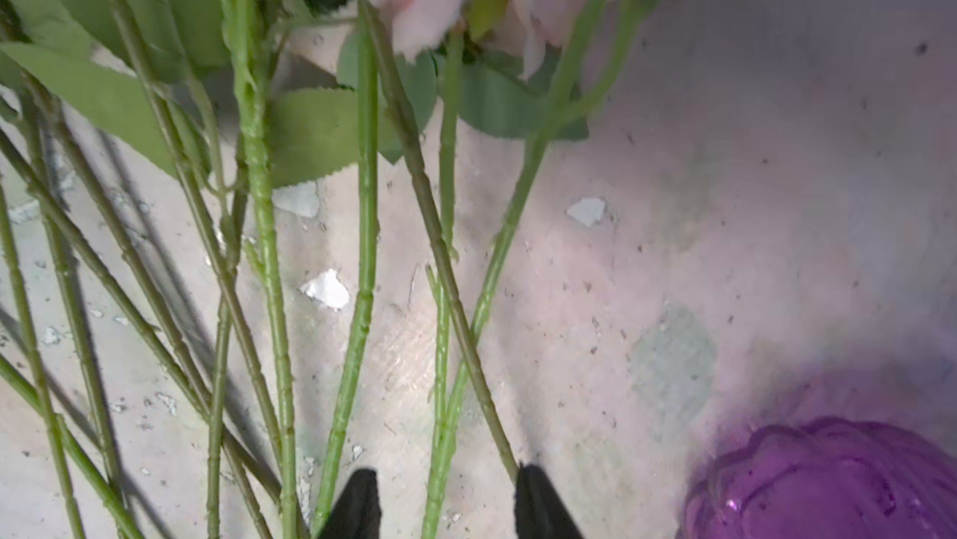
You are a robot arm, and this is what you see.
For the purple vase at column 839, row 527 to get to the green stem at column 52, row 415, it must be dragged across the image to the left.
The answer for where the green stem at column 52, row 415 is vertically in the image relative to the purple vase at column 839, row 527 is up.
